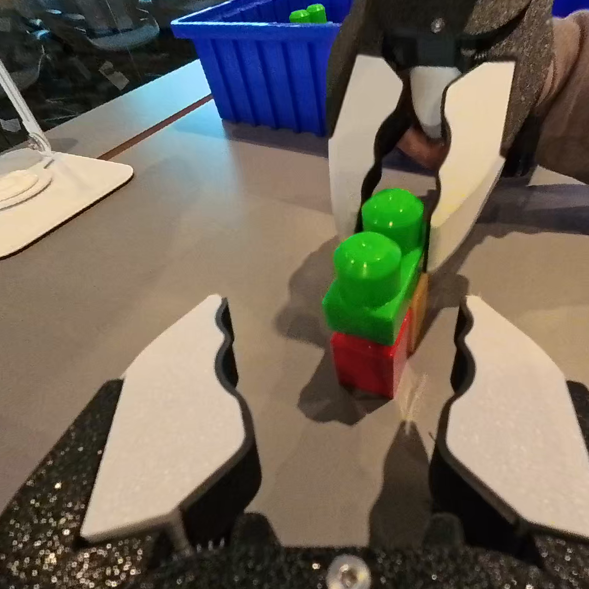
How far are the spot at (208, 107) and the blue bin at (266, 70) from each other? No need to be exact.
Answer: 0.17 meters
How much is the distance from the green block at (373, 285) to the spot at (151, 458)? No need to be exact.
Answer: 0.10 meters
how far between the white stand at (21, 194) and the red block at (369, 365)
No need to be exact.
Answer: 0.42 meters
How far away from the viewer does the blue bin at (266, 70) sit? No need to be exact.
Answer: 0.42 meters
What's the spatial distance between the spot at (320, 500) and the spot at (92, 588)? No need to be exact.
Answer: 0.12 meters
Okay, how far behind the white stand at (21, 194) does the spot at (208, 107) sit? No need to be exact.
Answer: 0.13 meters
